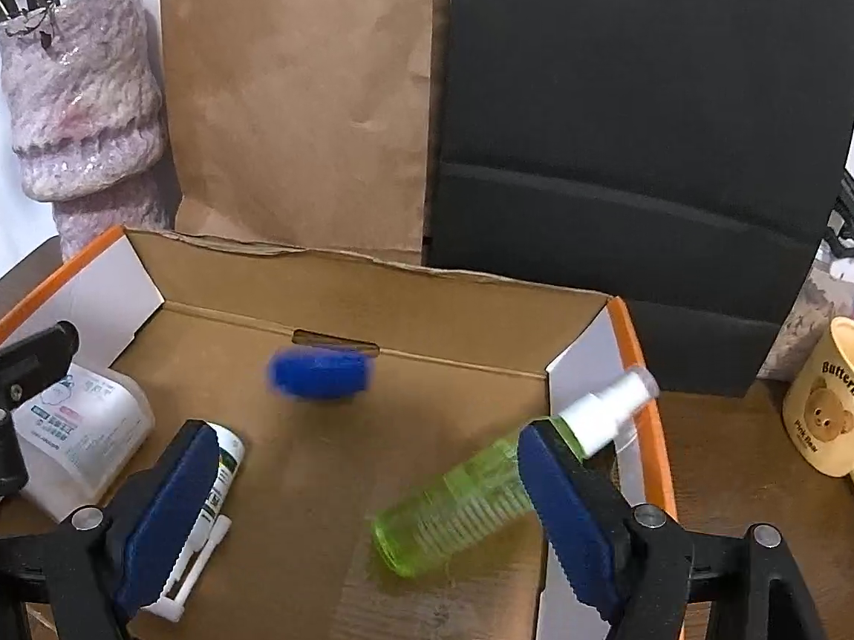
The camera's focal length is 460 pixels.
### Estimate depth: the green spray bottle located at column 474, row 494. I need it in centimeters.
About 16.5 centimeters

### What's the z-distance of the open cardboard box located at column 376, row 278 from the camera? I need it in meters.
About 0.257 meters

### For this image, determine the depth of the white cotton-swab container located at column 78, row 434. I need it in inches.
About 6.9 inches

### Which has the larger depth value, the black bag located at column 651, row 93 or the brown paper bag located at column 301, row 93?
The brown paper bag

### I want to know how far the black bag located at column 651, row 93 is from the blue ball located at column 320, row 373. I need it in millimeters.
About 224 millimeters

